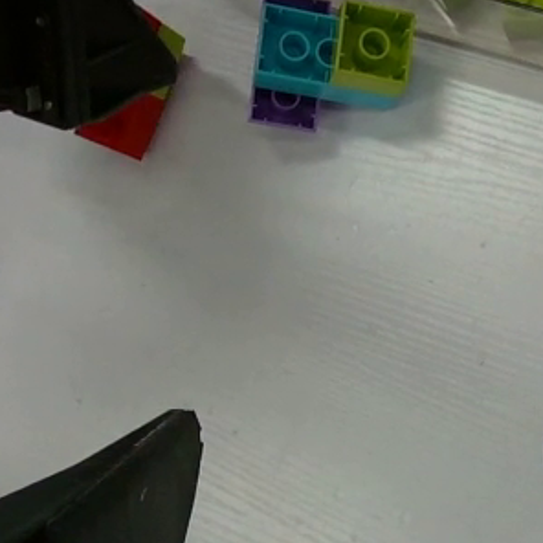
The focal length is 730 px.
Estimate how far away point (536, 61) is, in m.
0.32
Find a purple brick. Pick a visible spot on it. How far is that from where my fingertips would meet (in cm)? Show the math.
Where the fingertips would meet: at (369, 426), depth ≈ 14.9 cm
Purple brick: at (279, 109), depth ≈ 33.3 cm
Forward = object depth - fingertip depth = 33.3 - 14.9 = 18.4 cm
Right of the fingertips ≈ -4.1 cm
Down from the fingertips ≈ -12.1 cm
Total distance = √(forward² + right² + down²) = √(18.4² + (-4.1)² + (-12.1)²) = 22.4 cm
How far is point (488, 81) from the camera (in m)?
0.33
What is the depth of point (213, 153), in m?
0.37
